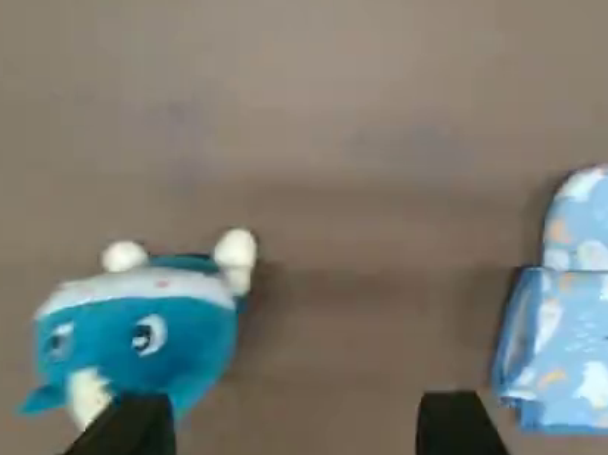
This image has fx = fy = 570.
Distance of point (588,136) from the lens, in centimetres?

approximately 50.3 centimetres

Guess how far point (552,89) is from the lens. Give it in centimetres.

approximately 49.6 centimetres

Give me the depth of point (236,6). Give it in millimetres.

approximately 492 millimetres

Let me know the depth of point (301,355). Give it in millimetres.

approximately 554 millimetres

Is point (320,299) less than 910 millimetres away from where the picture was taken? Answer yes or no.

yes

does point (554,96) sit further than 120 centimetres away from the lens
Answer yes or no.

no

